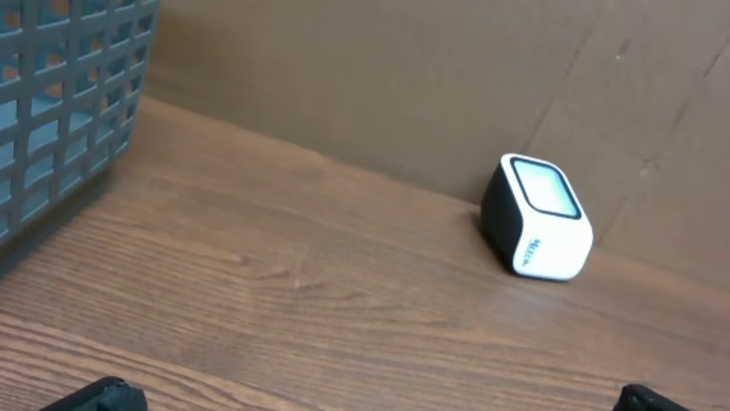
Query: Can you tell if the spot at (660, 369) is closer to the camera than the spot at (219, 61)? Answer yes or no.
Result: yes
Query: Using depth, how far is the spot at (273, 216) from the spot at (90, 222), in inches? Tell me briefly.
Result: Close to 5.9 inches.
Query: Give the depth of the spot at (273, 216) relative to the camera. I need it in inches. Tell me briefly.
Result: 18.0 inches or so.
Query: From where the camera is, is the spot at (90, 222) the more distant one compared to the spot at (193, 11)? Answer yes or no.
Result: no
Query: How far from the camera would you say the spot at (393, 341) is, in inches? Answer in a sentence.
Result: It's roughly 14.1 inches from the lens.
Query: Checking: how far is the spot at (714, 117) from my camera right now, in inches? Answer in a sentence.
Result: I'd say 21.9 inches.
Query: The spot at (193, 11) to the spot at (660, 369), how far, in inches? Tell me briefly.
Result: Roughly 24.1 inches.
Query: Judging from the image, how far is the spot at (393, 341) from the spot at (219, 61), in inches? Tell me briefly.
Result: Looks like 16.3 inches.
